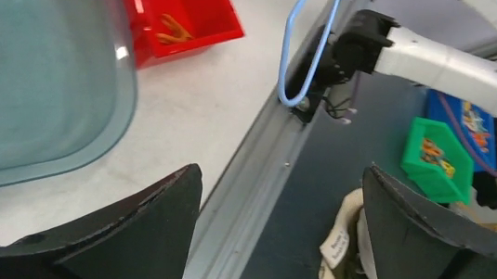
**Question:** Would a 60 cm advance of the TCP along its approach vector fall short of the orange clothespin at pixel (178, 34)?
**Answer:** no

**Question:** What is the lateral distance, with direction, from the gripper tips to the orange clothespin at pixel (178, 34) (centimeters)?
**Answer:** left: 14.2

